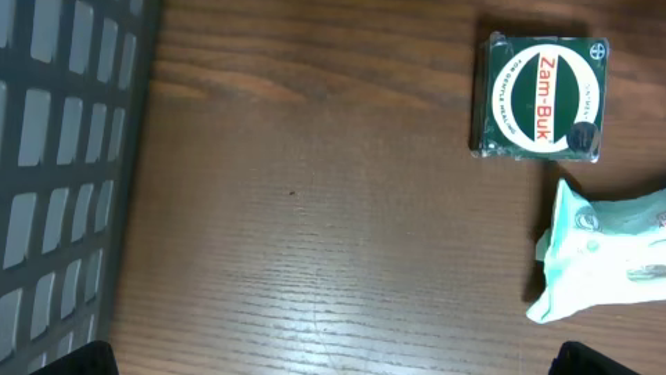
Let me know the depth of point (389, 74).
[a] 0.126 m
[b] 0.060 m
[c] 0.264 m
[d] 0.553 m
c

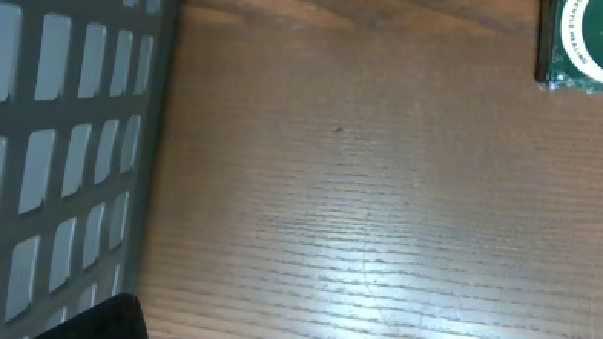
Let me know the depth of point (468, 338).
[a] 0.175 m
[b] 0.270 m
b

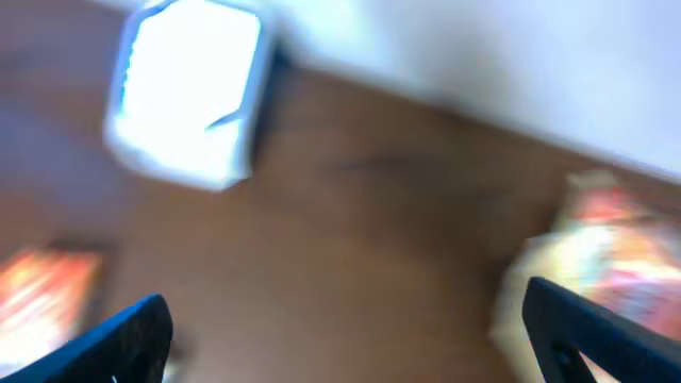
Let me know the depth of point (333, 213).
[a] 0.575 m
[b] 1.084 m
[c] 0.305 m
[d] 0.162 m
c

